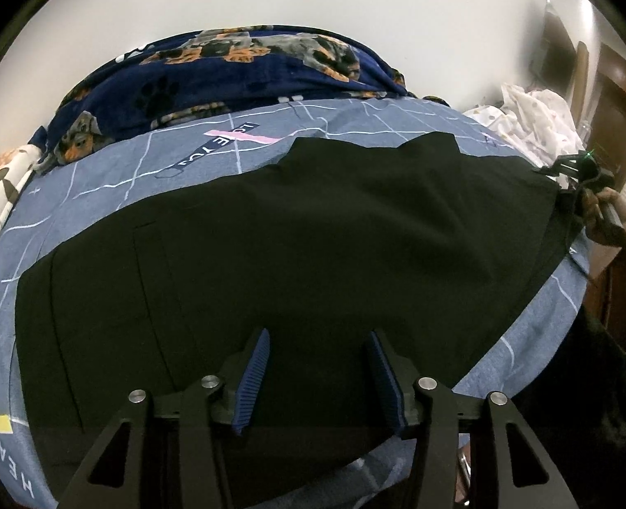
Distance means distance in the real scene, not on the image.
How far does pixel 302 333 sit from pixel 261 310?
0.02 m

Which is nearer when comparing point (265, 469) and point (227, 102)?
point (265, 469)

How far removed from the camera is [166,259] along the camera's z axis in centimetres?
12.0

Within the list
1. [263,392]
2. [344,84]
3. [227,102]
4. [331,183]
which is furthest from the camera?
[344,84]

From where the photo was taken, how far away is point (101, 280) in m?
0.10

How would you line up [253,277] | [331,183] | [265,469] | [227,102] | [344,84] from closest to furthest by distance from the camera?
[265,469] → [253,277] → [331,183] → [227,102] → [344,84]

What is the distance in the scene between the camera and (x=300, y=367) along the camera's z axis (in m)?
0.10

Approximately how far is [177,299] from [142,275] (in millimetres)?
26

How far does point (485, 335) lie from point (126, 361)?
20.1cm

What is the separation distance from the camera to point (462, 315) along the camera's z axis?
130 mm

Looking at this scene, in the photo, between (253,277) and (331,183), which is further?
(331,183)

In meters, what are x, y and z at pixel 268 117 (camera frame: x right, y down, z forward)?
(-0.066, -0.204, 0.332)

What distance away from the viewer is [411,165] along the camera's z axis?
223 mm

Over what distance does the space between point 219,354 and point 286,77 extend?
1.408 feet

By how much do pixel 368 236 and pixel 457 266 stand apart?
66 mm

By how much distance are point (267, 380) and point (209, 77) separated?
0.42 metres

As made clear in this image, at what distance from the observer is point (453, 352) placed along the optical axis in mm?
117

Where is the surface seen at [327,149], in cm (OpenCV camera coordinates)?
(1.3, -9.9, 22.2)

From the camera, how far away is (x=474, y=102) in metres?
0.81

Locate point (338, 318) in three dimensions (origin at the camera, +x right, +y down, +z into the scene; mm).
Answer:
(13, 31, 120)

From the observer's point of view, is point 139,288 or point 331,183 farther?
point 331,183

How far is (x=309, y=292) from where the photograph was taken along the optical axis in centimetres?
12.6

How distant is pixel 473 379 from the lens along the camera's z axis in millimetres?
110
